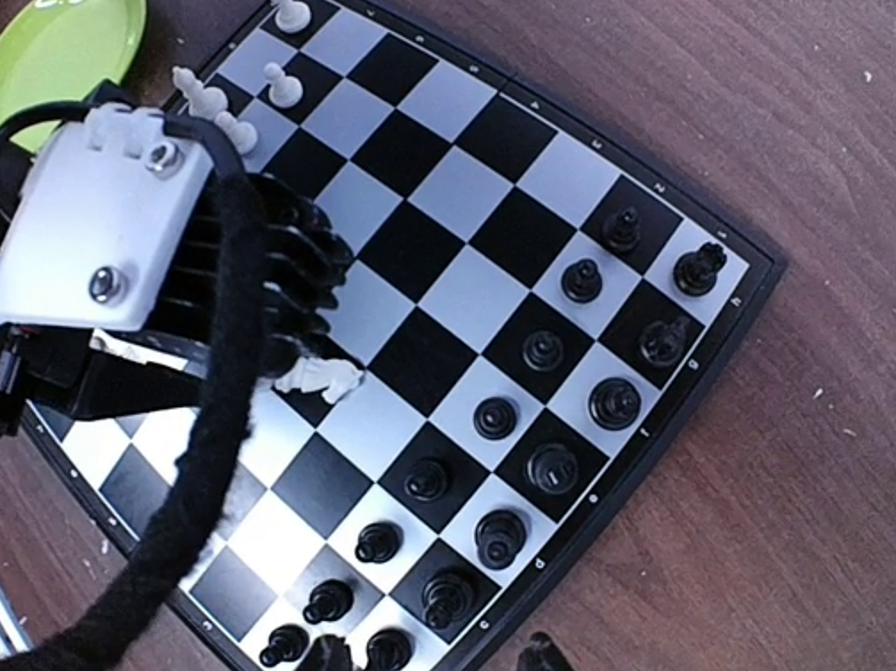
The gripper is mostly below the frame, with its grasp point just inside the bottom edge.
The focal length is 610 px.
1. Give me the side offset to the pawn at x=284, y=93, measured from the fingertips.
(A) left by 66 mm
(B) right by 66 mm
A
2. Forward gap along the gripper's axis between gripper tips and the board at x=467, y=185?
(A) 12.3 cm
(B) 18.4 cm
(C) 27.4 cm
B
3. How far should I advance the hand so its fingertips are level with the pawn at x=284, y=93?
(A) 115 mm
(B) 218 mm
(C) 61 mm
B
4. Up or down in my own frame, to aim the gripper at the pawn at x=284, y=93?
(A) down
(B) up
B
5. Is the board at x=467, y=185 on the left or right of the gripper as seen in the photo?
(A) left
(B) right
B
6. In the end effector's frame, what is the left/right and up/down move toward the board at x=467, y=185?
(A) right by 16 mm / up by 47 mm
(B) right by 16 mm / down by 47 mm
A
